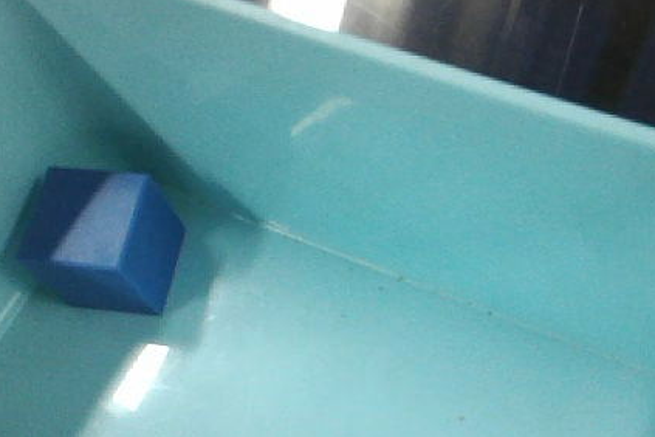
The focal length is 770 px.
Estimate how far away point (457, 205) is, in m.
0.219
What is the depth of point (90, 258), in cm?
24.2
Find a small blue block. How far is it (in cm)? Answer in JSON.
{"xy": [102, 239], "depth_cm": 24.5}
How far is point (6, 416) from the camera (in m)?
0.263
